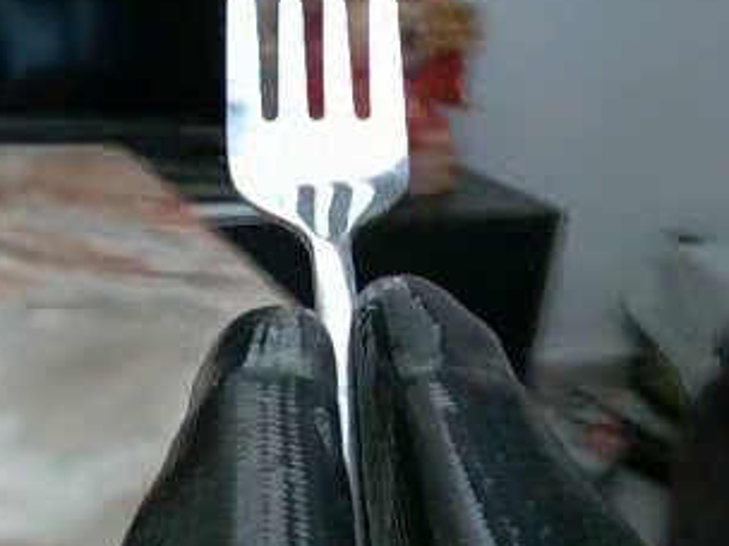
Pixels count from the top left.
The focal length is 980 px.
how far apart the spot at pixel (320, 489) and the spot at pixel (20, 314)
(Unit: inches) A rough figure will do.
~17 inches
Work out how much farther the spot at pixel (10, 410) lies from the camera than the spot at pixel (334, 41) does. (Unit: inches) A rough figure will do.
The spot at pixel (10, 410) sits 9 inches further back.
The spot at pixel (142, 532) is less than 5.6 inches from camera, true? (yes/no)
Yes.
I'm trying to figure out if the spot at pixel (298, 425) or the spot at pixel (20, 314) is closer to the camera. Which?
It's the spot at pixel (298, 425).
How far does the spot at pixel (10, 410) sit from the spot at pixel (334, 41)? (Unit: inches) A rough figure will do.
They're about 11 inches apart.
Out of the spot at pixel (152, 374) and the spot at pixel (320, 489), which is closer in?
The spot at pixel (320, 489) is the nearer one.
